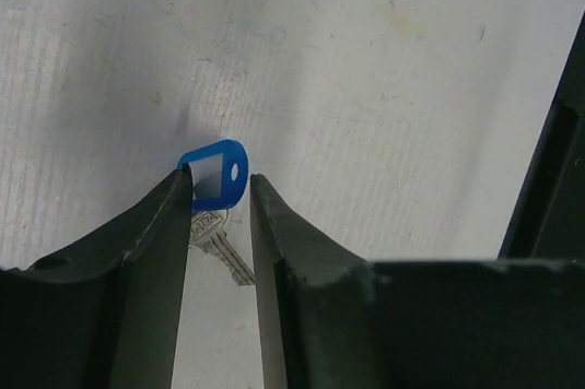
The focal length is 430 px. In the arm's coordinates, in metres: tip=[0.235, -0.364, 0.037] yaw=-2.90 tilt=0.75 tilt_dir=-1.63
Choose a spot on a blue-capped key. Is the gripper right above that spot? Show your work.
Blue-capped key: pixel (233, 164)
Spot straight below the gripper: (218, 181)
Offset right in the picture ~ 0.006 m
Offset up in the picture ~ 0.006 m
Picture right, in the arm's axes = (cos(yaw), sin(yaw)) = (cos(-2.90), sin(-2.90)) = (-0.971, -0.239)
Picture up, in the arm's axes = (-sin(yaw), cos(yaw)) = (0.239, -0.971)
Move = offset right * picture right + offset up * picture up = 0.006 * (-0.971, -0.239) + 0.006 * (0.239, -0.971) = (-0.004, -0.007) m
New position = tip + move = (0.235, -0.364) + (-0.004, -0.007) = (0.231, -0.371) m
Length of the move = sqrt((-0.004)**2 + (-0.007)**2) = 0.008 m
Lined up (within 0.02 m)? 0.008 < 0.02, so yes
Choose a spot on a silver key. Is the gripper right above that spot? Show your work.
Silver key: pixel (207, 236)
Spot straight below the gripper: (218, 181)
Offset right in the picture ~ 0.001 m
Offset up in the picture ~ -0.031 m
Picture right, in the arm's axes = (cos(yaw), sin(yaw)) = (cos(-2.90), sin(-2.90)) = (-0.971, -0.239)
Picture up, in the arm's axes = (-sin(yaw), cos(yaw)) = (0.239, -0.971)
Move = offset right * picture right + offset up * picture up = 0.001 * (-0.971, -0.239) + (-0.031) * (0.239, -0.971) = (-0.008, 0.030) m
New position = tip + move = (0.235, -0.364) + (-0.008, 0.030) = (0.227, -0.334) m
Length of the move = sqrt((-0.008)**2 + 0.030**2) = 0.031 m
Lined up (within 0.02 m)? 0.031 >= 0.02, so no
